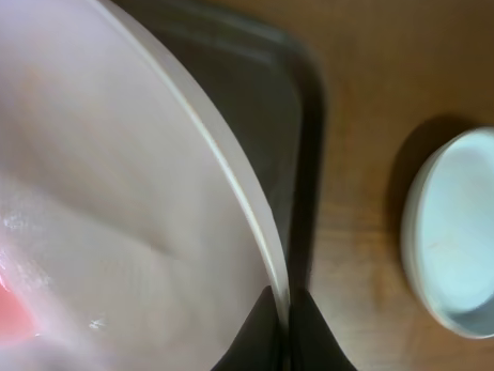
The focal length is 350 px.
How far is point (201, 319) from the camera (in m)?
0.12
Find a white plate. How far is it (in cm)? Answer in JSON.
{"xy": [476, 225], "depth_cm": 33.7}
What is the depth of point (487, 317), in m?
0.33
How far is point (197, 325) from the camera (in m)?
0.12
